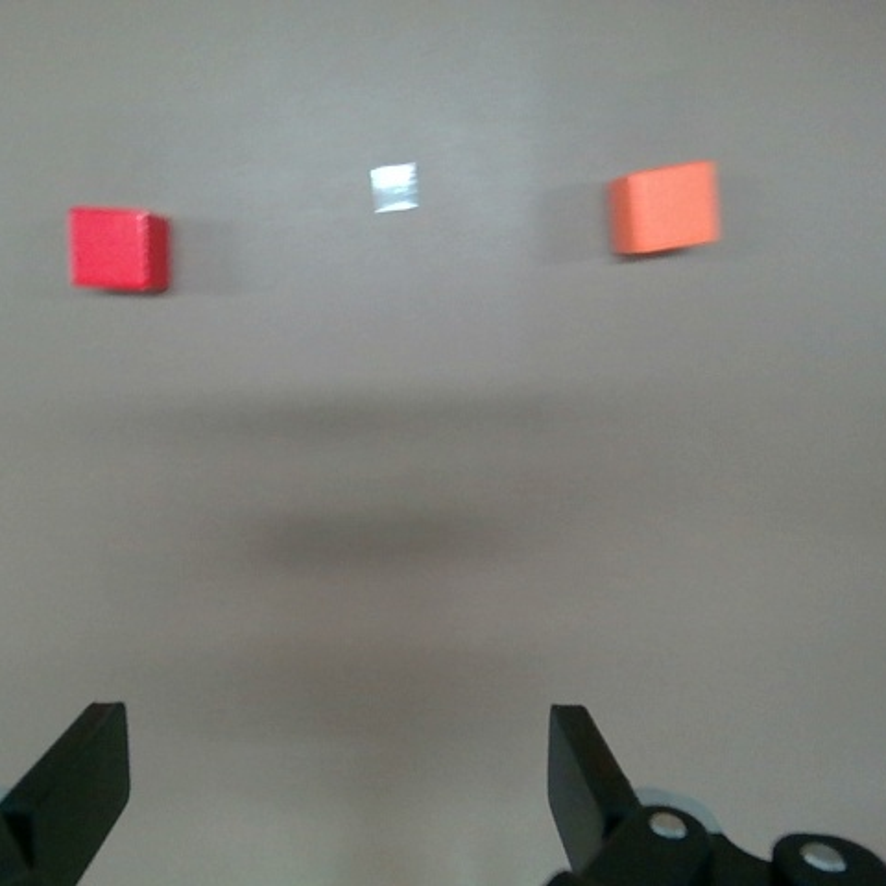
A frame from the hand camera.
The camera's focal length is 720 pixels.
[request] Up or down from the gripper's aim in the wrist cam: how far to the red block at <119, 248>, in millimeters?
[reply] up by 165
[request] Give the straight-line distance between the orange block at <665, 207> and the tool tip. Report lengths in millimeters. Just the number.
[reply] 398
[request] Give me the side offset to the red block at <119, 248>, measured from the fingertips. Report lengths in millimeters.
[reply] left by 160
